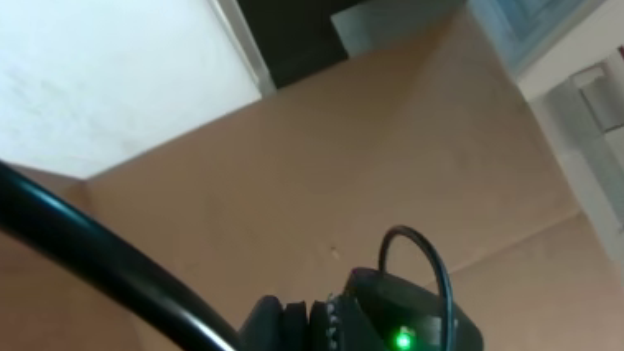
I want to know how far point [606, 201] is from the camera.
288 centimetres or so.
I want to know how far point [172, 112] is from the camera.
84 centimetres or so.
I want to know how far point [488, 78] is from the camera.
94 centimetres or so.
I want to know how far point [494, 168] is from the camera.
92 centimetres or so.
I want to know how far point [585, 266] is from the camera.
88 centimetres or so.
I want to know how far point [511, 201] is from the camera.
91 centimetres or so.
